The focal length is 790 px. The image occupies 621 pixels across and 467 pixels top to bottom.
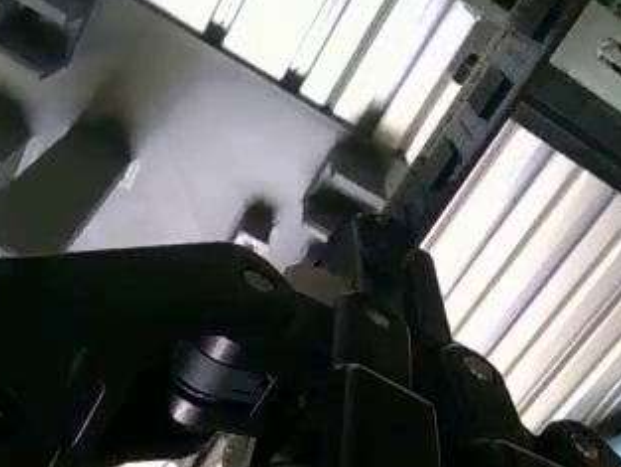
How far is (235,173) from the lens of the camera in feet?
1.234

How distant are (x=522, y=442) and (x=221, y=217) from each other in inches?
11.37

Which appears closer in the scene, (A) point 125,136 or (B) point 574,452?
(B) point 574,452

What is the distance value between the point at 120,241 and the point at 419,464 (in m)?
0.324

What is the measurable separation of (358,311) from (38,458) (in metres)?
0.057

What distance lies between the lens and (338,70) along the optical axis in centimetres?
36.2

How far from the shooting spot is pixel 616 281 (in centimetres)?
39.7

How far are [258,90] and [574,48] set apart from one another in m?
0.196

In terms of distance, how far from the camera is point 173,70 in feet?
1.180

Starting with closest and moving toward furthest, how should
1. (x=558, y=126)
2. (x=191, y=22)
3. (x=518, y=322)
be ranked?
1. (x=558, y=126)
2. (x=191, y=22)
3. (x=518, y=322)

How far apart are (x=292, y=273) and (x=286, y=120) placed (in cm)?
24.7

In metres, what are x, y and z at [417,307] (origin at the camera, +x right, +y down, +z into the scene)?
(0.019, 0.013, 0.135)

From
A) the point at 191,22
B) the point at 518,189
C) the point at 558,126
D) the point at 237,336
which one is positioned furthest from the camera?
the point at 518,189

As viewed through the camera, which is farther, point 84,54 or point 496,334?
point 496,334

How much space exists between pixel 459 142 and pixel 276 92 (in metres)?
0.218

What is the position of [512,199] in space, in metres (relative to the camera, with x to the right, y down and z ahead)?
(0.099, -0.016, 0.382)

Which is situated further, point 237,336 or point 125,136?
point 125,136

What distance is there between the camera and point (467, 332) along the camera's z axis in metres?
0.412

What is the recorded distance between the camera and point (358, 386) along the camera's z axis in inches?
3.60

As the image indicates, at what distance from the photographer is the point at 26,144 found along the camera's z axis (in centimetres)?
37.0

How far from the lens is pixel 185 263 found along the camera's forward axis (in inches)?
4.15

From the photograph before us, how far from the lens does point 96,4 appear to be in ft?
1.148

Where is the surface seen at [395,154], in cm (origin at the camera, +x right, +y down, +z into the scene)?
(4.1, -3.7, 37.5)
